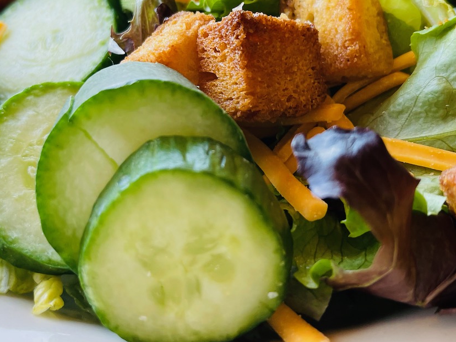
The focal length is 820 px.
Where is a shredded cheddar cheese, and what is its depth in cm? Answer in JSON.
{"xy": [286, 180], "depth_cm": 17.5}
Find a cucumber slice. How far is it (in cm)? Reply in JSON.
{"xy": [185, 247], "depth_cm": 15.2}
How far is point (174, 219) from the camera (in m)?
0.15
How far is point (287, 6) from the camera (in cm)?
21.2
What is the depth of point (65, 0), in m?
0.23
